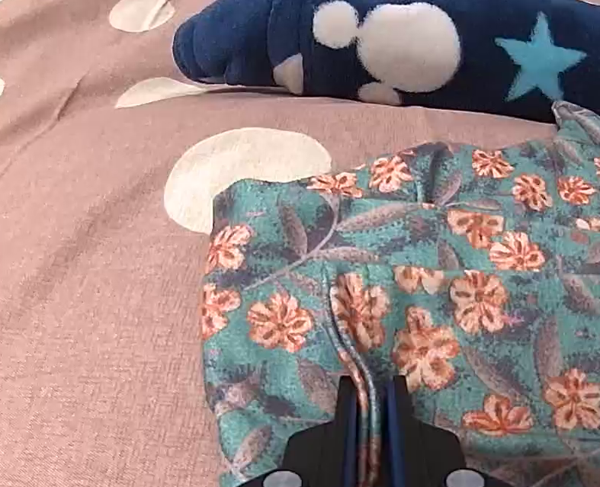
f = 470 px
- farther from camera: point <429, 485> than point <449, 40>? Reply YES or NO.
- NO.
- If you measured from the camera, how much farther would point <380, 211> be than point <313, 360>?
- Something like 3.5 cm.
- Depth of point <63, 326> from the viewer?
- Roughly 14.4 cm from the viewpoint.
- What is the distance between point <14, 364> and point <429, 485>, measured point to point?
- Estimated: 13.6 cm.
- Estimate depth: point <389, 211>.
- 15.0 cm or so.
- Along the viewing direction, how far away is point <14, 364>?
- 13.4 cm.
